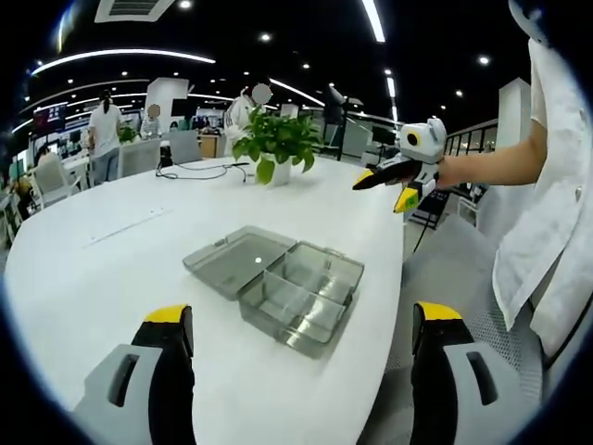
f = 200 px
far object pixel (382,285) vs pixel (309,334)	pixel (382,285)
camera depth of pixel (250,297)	22.9 cm
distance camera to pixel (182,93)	377.4 cm
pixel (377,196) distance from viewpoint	85.8 cm
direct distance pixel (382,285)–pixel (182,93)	605.1 cm
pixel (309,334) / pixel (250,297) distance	8.7 cm
